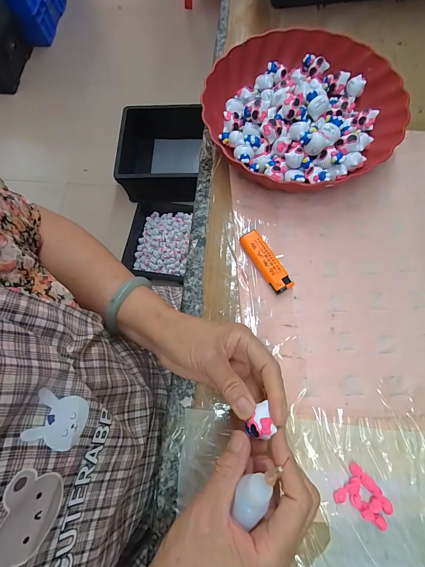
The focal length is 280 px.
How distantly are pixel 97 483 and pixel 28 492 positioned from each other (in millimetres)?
56

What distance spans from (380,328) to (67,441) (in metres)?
0.308

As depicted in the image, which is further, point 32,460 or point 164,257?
point 164,257

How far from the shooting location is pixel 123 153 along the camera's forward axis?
1452mm

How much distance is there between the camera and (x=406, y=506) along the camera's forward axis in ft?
0.824

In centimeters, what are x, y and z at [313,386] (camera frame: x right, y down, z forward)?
(10.4, 10.6, 28.4)

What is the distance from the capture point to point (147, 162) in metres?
1.485

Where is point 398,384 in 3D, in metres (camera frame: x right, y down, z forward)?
(0.190, 0.104, 0.283)

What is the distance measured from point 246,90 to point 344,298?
1.039ft

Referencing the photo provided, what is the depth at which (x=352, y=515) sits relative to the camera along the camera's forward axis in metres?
0.249

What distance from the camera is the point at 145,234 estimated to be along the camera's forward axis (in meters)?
1.170

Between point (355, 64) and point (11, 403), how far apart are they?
53.7 centimetres

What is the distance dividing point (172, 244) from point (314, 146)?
824mm

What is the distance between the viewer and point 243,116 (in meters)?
0.372

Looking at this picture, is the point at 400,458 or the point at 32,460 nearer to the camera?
the point at 32,460

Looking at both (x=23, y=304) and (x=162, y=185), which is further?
(x=162, y=185)

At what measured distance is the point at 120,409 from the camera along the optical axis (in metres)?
0.241

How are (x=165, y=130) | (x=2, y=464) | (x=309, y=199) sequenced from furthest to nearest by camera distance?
(x=165, y=130) → (x=309, y=199) → (x=2, y=464)

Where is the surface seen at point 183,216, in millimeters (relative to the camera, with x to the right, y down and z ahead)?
(-121, -277, 1139)

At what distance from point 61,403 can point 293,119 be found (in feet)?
1.308

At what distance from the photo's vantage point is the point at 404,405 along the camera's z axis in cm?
27.5

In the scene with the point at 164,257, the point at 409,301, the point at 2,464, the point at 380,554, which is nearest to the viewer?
the point at 2,464

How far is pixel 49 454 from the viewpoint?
0.166 m
